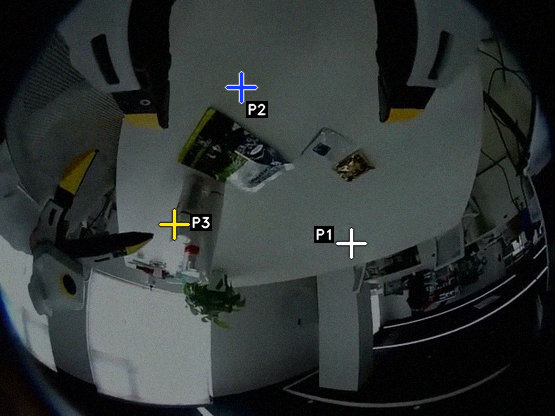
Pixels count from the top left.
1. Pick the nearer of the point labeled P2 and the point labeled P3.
the point labeled P2
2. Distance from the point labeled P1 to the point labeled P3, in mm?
593 mm
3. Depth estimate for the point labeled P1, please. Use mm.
637 mm
